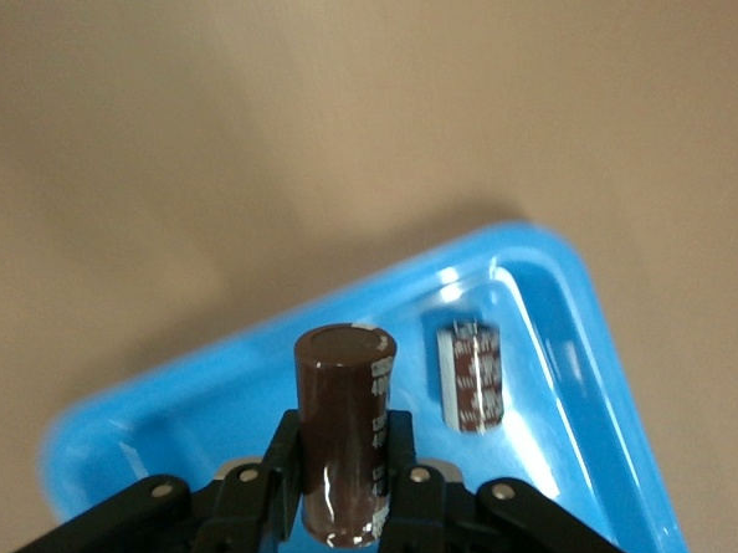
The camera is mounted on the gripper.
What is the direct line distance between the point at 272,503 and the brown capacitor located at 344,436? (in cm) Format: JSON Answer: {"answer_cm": 2.5}
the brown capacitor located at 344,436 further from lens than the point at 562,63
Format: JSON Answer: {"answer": false}
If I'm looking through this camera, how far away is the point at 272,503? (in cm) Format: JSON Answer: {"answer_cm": 11.4}
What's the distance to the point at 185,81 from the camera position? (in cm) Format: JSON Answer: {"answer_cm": 22.2}
